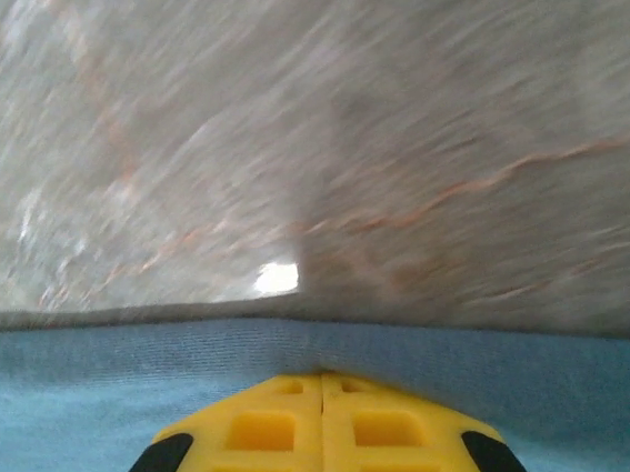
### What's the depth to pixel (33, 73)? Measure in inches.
around 3.0 in

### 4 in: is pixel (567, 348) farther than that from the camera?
no

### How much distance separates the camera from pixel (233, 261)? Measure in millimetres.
around 85 mm

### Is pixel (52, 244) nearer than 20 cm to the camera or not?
yes

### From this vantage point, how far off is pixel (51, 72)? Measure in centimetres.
around 7.6 cm

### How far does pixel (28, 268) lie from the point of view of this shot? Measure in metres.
around 0.106 m

